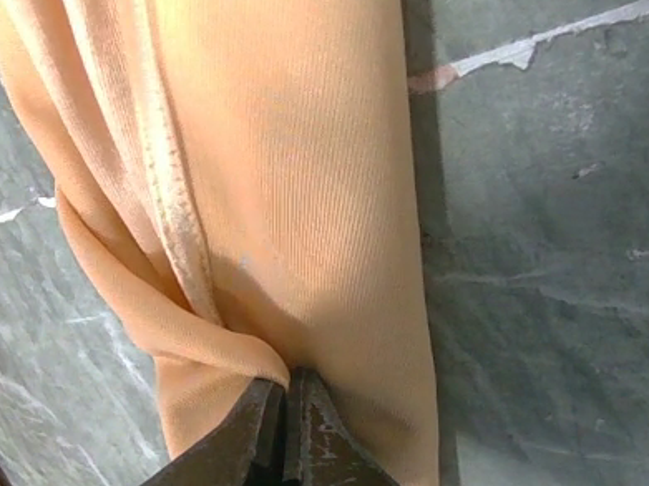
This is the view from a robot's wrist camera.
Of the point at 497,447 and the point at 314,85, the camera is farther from the point at 497,447.
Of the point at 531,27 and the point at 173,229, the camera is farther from the point at 173,229.
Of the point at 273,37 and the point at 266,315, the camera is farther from the point at 266,315.
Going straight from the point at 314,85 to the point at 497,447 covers 2.9 in.
